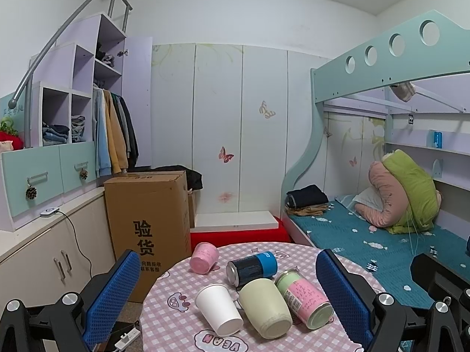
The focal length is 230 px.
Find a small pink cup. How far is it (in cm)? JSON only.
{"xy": [204, 258], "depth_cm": 56.2}
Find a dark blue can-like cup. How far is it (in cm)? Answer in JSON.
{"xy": [251, 267], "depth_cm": 50.4}
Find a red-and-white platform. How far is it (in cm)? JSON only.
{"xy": [238, 230], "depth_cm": 165.9}
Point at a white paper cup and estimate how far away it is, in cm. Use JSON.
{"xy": [218, 308], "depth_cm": 37.0}
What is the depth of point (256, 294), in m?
0.385
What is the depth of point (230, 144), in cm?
188.3
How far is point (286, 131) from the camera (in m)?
1.897
